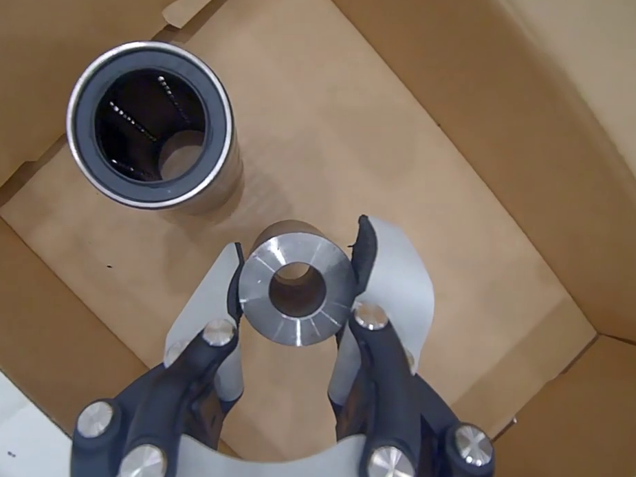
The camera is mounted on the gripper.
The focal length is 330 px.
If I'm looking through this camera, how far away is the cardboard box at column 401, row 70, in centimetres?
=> 15.3 centimetres
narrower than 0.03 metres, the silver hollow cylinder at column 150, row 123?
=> no
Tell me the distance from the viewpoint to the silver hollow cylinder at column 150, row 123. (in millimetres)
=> 132 millimetres
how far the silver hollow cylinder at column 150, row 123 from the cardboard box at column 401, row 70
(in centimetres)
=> 11.7 centimetres
